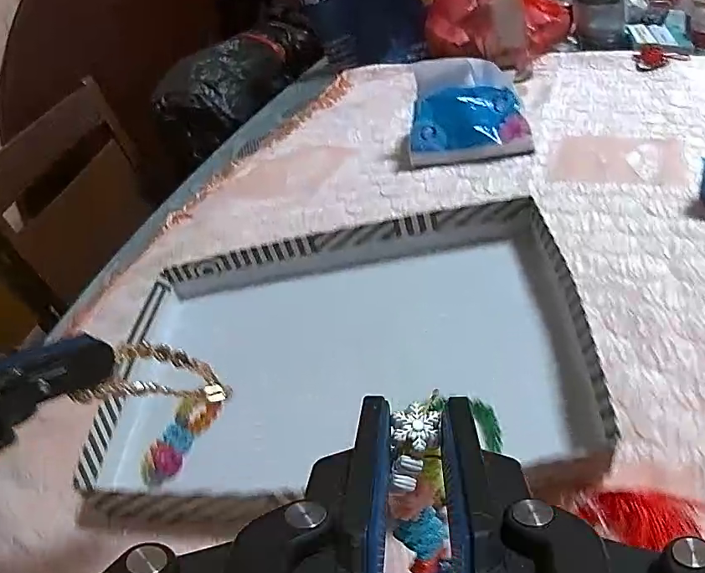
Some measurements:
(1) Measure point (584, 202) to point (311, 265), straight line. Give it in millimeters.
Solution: 245
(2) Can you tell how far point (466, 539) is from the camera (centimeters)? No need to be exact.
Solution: 8
